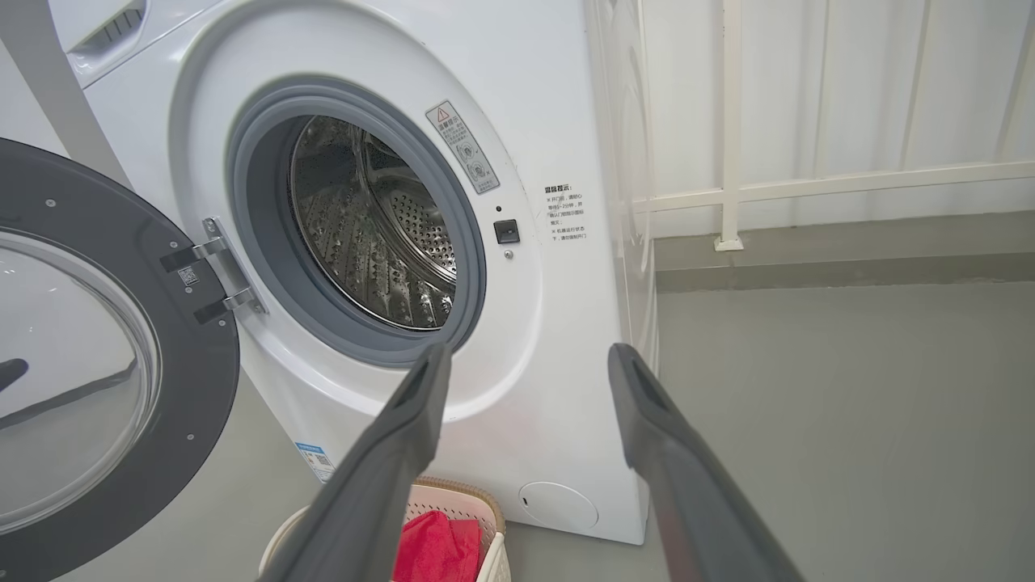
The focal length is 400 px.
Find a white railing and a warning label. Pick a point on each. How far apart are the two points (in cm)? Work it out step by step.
White railing: pixel (738, 192), depth ≈ 100.8 cm
Warning label: pixel (443, 118), depth ≈ 33.9 cm
Difference in the image plane ≈ 64.2 cm
Depth difference = 100.8 - 33.9 = 66.9 cm
Total distance = sqrt(difference in the image plane^2 + depth difference^2) = sqrt(64.2^2 + 66.9^2) = 92.7 cm
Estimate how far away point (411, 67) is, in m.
0.326
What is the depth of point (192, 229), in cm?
49.7
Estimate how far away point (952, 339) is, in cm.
74.4
